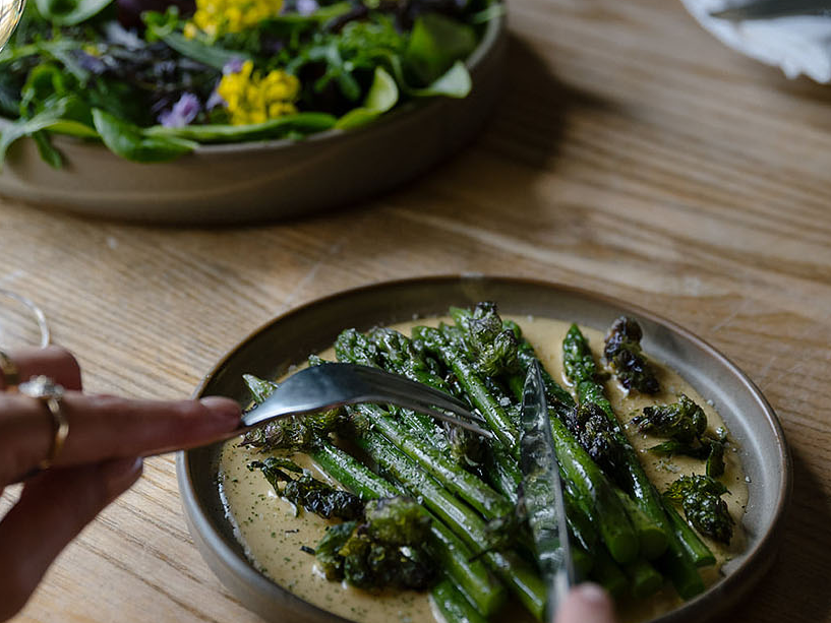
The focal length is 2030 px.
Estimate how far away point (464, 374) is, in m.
0.74
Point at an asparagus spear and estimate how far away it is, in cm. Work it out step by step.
Pixel: (636, 475)
Edge pixels: (568, 331), (700, 593)
Apparent size = sqrt((700 - 568)^2 + (593 - 331)^2) = 293 px
Physical size: about 9.7 cm
Depth = focal length * physical size / apparent size = 2030 * 9.7 / 293 = 67.2 cm
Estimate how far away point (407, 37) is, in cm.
92.5
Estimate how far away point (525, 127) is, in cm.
95.2
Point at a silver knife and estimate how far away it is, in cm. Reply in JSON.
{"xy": [543, 491], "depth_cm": 65.7}
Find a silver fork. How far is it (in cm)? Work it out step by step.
Pixel: (360, 392)
Edge pixels: (247, 412), (484, 423)
Apparent size = sqrt((484 - 247)^2 + (423 - 412)^2) = 237 px
Physical size: about 7.8 cm
Depth = focal length * physical size / apparent size = 2030 * 7.8 / 237 = 66.8 cm
